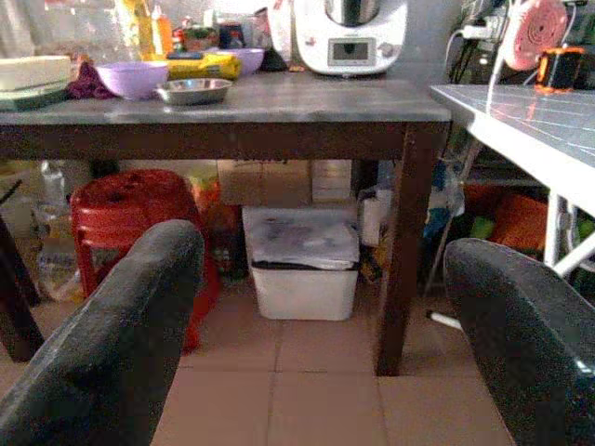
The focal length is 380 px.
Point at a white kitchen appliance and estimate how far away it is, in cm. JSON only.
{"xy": [346, 37], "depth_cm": 97.0}
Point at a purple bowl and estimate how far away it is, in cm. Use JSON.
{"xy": [251, 56], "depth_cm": 106.4}
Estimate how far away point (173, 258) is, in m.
0.080
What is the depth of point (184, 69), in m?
0.929
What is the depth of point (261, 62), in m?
1.135
